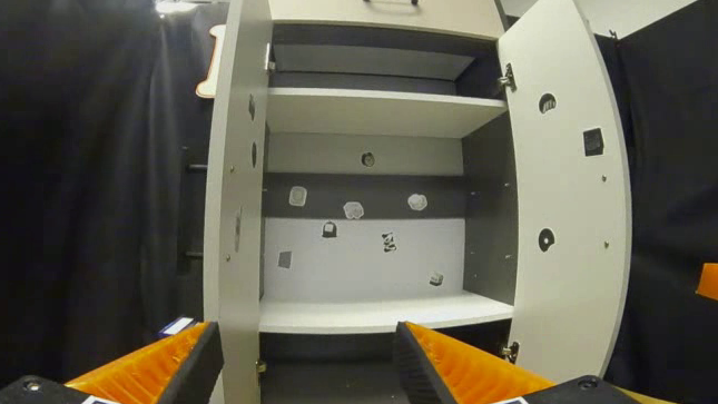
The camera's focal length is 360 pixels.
Q: Give an estimate of the distance between the back panel at (366, 230) and the shoe cabinet at (377, 131). Answer in metres.
A: 0.273 metres
Q: How far do you reckon point (570, 337) is from point (22, 77) in metres?
A: 1.067 metres
Q: Is the gap between the camera and point (22, 77) smaller than 0.8 metres? Write 1 for yes and 0 for no.
A: 1
Q: What's the camera's distance to the back panel at (366, 230) in metres?
A: 0.865 metres
Q: Between point (445, 281) and point (348, 186), how far is it in metres?
A: 0.374 metres
Q: From this vantage point, how far off is point (445, 281) in metres?
A: 0.886 metres
Q: the shoe cabinet at (377, 131) further than 0.53 metres from cam
Write 1 for yes and 0 for no.
A: 1
Q: Please give distance of point (509, 398) from point (179, 109). Answer in metres.
A: 1.158 metres
